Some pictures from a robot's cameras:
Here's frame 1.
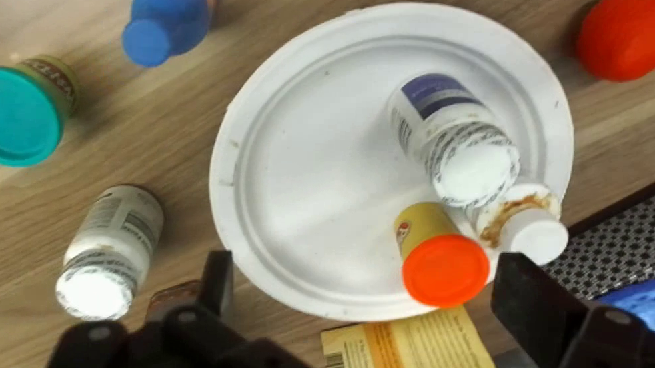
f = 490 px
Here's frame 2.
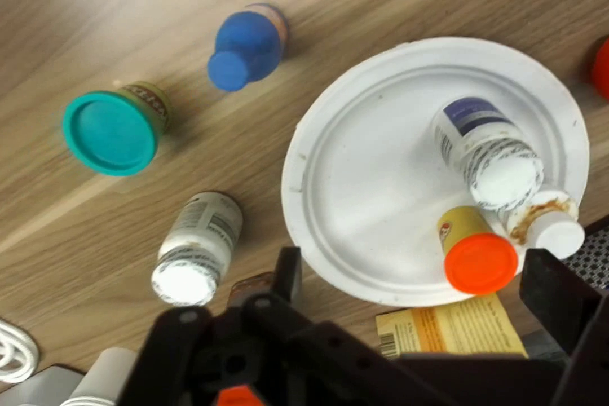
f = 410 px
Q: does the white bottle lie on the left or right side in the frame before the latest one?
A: left
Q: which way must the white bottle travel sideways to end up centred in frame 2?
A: right
